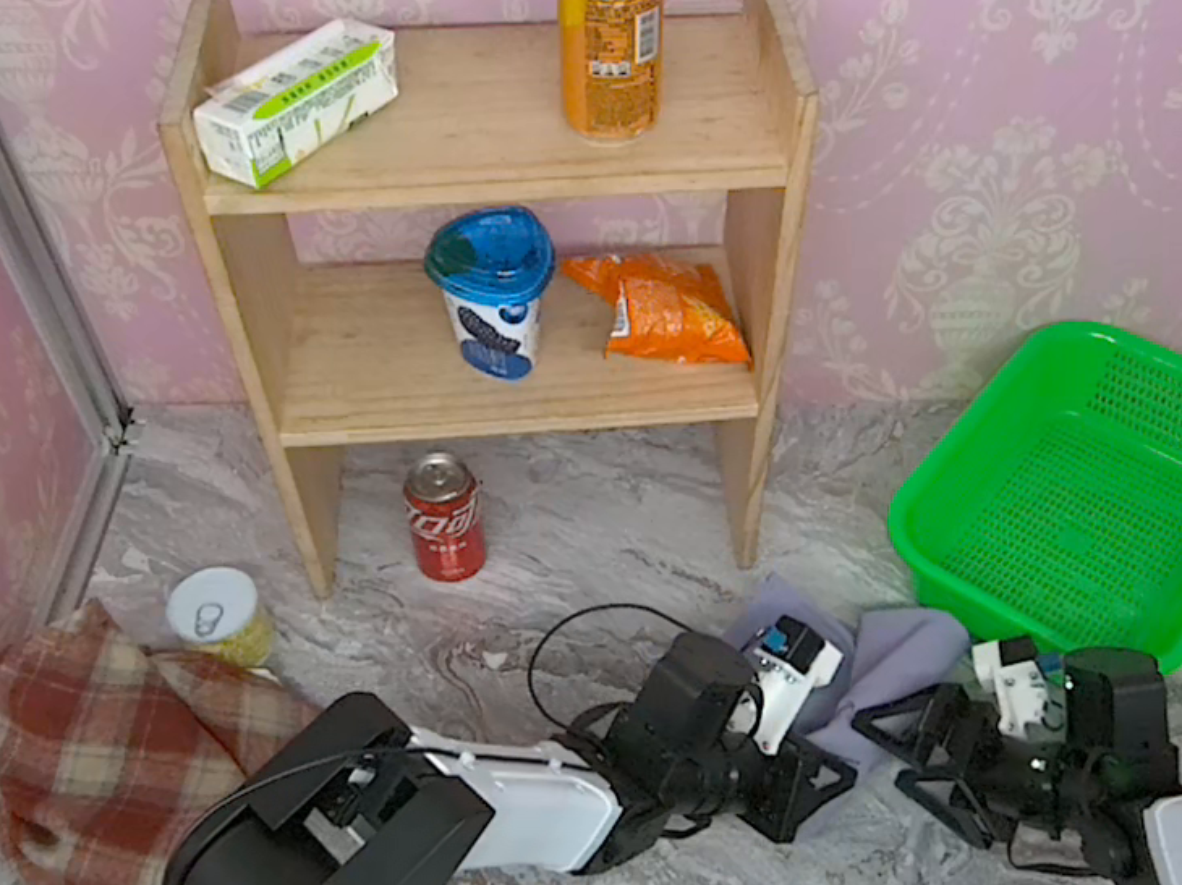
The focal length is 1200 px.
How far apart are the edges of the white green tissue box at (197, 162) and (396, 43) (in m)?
0.15
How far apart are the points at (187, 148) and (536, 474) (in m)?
0.52
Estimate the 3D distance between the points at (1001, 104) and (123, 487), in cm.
88.3
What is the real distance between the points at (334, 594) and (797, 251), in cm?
52.9
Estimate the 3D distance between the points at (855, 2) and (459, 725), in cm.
65.7
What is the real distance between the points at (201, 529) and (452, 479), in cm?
28.1
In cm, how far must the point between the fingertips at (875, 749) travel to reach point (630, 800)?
30.0
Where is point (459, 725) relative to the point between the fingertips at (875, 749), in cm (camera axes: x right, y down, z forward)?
-33.4, -0.9, 6.3
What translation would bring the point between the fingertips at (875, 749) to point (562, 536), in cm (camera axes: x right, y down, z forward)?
-25.3, -16.5, 18.6
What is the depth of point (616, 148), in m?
0.79
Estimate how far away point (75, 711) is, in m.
0.91
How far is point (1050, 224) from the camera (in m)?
1.09
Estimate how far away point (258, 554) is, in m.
1.12
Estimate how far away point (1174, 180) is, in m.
1.05
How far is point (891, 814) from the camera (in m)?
0.95
